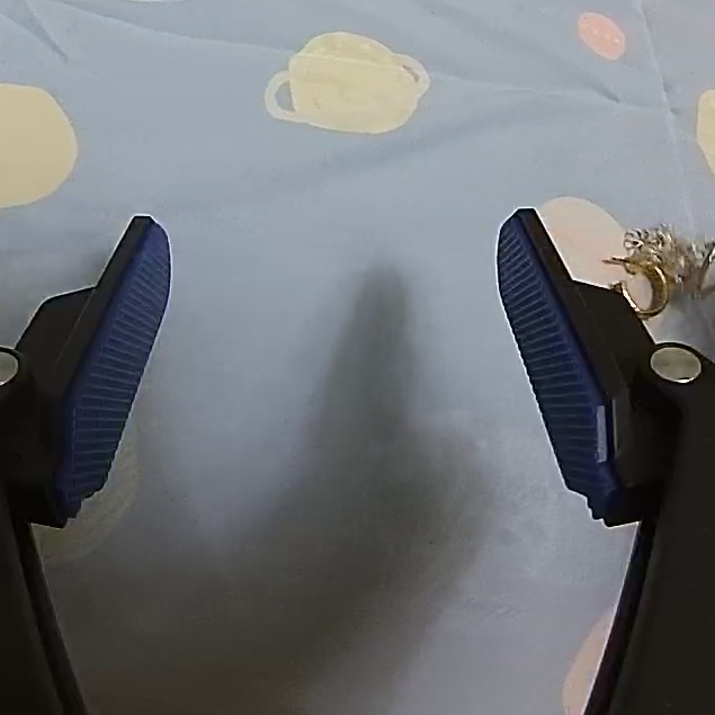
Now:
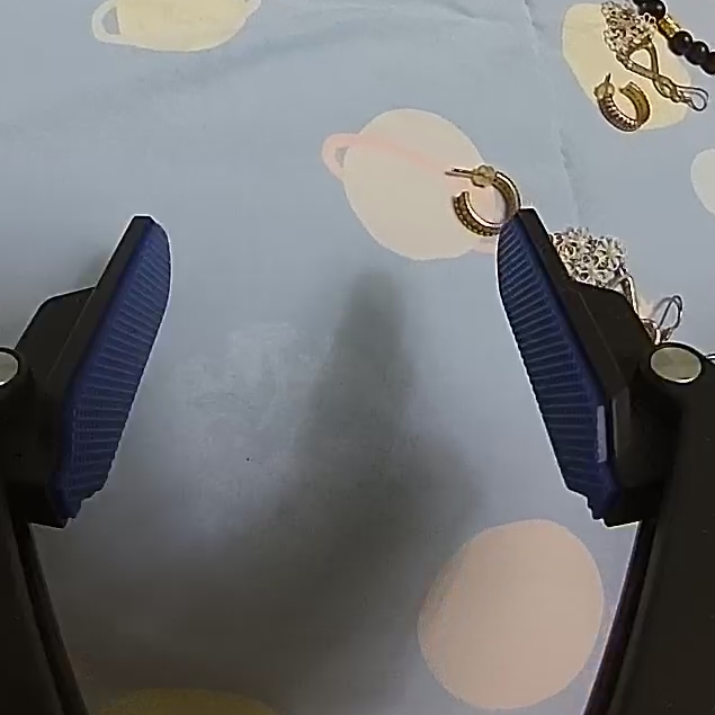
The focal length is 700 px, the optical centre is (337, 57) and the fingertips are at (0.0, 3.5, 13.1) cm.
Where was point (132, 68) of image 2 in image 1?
[309, 148]
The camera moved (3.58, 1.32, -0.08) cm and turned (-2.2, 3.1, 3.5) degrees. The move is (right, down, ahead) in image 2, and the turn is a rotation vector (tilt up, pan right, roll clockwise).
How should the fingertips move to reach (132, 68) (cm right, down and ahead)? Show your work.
In image 1: (309, 148)
Lens distortion: small
Without the rotation = (309, 148) rotated by (2.2, -3.1, -3.5) degrees = (276, 124)
Parallax in x = 276 - 132 = 144 px
Pixels from centre = 276 - 337 = -61 px
Depth = (focal length × move right - pixels from centre × move ahead) / parallax = (700 × 3.58 - (-61) × (-0.08)) / 144 = (2506 - 4.88) / 144 = 2501.12 / 144 = 17.4 cm
Right of the camera ≈ -5.3 cm
Down from the camera ≈ 0.3 cm
Offset = (right, down, depth) - fingertips = (-5.3, 0.3, 17.4) - (0.0, 3.5, 13.1) = (-5.3, -3.2, 4.3) cm
Would closing now pinch that exact spot? no
